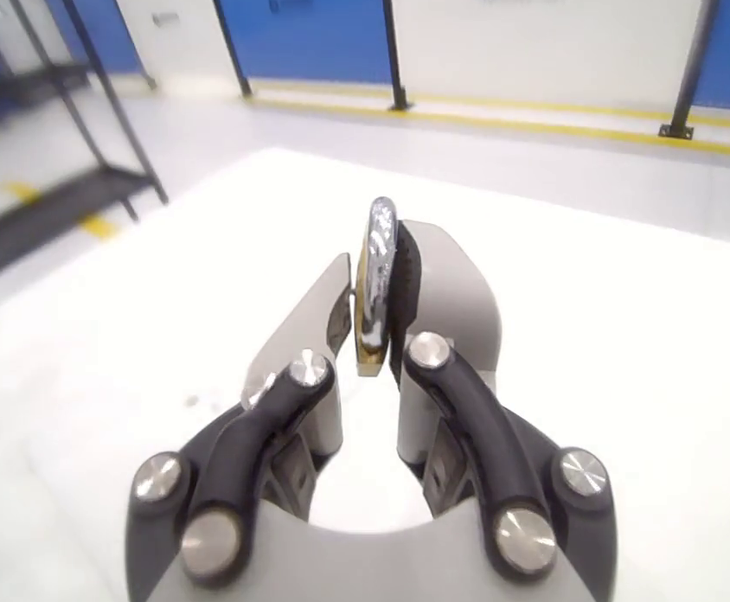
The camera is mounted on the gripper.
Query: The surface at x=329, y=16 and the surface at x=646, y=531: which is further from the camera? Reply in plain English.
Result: The farther one is the surface at x=329, y=16.
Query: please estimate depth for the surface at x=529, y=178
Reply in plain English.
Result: The depth is 163 cm.
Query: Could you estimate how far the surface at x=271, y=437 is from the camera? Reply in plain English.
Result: 9 cm or so.
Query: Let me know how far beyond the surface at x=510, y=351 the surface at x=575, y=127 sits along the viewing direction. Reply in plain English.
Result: The surface at x=575, y=127 sits 147 cm further back.
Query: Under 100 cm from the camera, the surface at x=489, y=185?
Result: No
